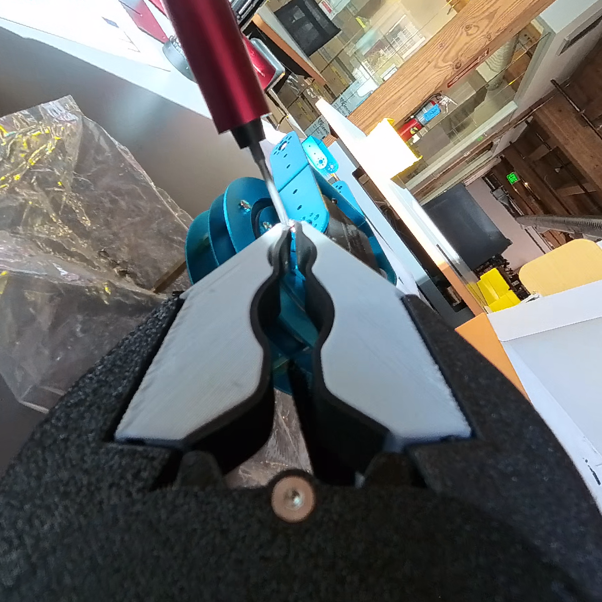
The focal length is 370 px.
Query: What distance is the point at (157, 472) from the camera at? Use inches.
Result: Looks like 2.4 in.
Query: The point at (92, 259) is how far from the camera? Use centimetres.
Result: Around 18.0 cm.
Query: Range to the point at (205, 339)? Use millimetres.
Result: 83 mm from the camera.
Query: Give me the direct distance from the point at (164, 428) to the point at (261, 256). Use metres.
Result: ~0.057 m
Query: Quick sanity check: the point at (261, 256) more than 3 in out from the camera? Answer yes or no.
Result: yes
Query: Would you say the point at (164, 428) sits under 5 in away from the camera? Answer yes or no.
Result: yes
